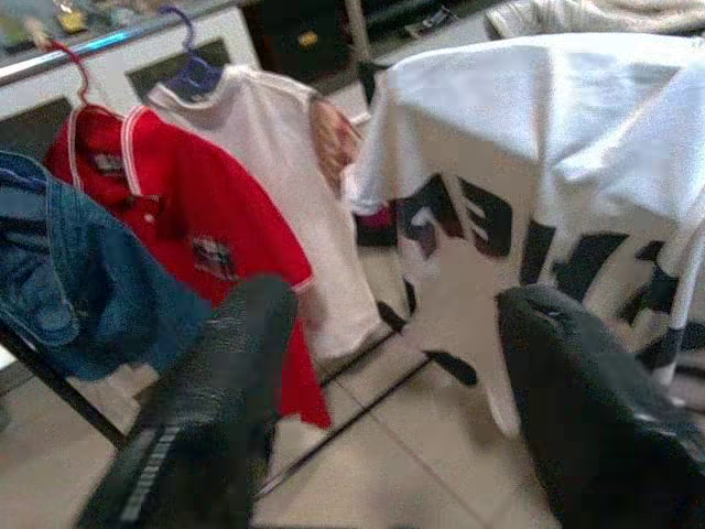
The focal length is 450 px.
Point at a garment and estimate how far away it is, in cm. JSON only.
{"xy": [290, 137], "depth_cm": 66.4}
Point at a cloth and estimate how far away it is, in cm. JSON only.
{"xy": [158, 154], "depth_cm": 58.8}
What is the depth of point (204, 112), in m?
0.644
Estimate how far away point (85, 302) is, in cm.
58.3
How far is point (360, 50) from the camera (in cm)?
77.1
